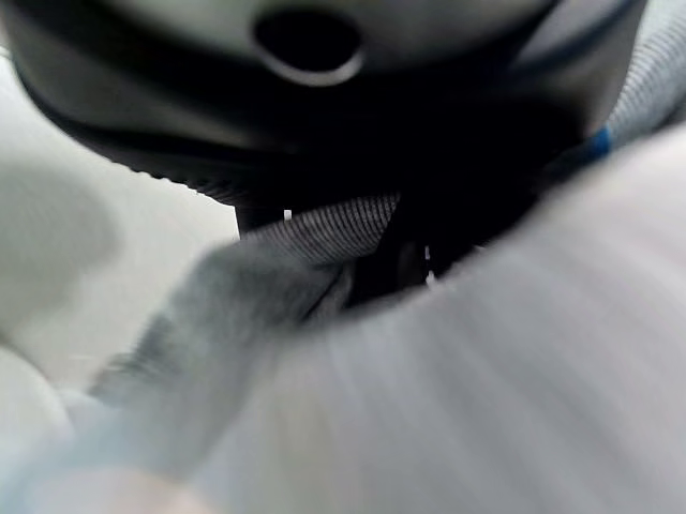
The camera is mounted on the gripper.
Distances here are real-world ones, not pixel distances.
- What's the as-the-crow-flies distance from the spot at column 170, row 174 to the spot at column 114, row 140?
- approx. 21 mm
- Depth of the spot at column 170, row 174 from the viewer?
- approx. 78 mm
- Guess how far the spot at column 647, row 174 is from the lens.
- approx. 61 mm
